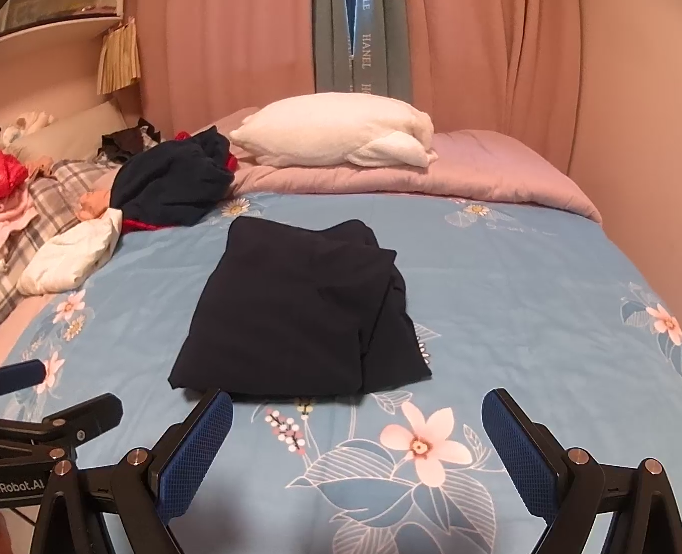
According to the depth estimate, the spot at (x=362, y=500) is 210mm from the camera.
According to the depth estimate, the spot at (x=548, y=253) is 496mm from the camera.
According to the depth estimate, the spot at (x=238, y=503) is 209mm from the camera.
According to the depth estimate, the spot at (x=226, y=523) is 192mm from the camera.
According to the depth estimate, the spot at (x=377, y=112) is 684mm from the camera.
